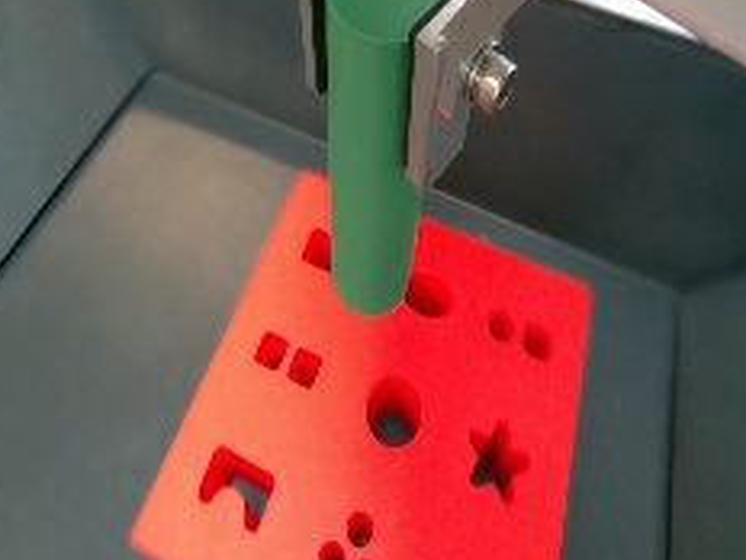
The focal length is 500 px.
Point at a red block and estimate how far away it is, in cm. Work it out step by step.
Position in the image: (326, 461)
Edges: (211, 367), (562, 513)
Size in pixels = √((562 − 211)² + (513 − 367)²) = 380 px
Physical size ≈ 22.6 cm
Distance = focal length × physical size / size in pixels = 500 × 22.6 / 380 = 29.7 cm
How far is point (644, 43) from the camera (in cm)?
33.4
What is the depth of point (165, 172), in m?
0.477
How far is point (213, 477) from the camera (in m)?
0.314
